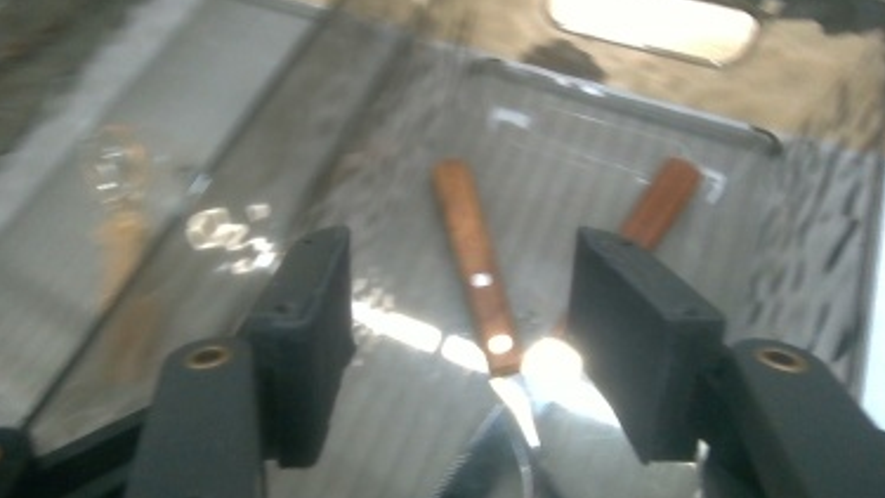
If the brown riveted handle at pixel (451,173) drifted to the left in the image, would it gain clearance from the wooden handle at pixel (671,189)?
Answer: yes
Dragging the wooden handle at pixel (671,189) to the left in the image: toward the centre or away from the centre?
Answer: toward the centre
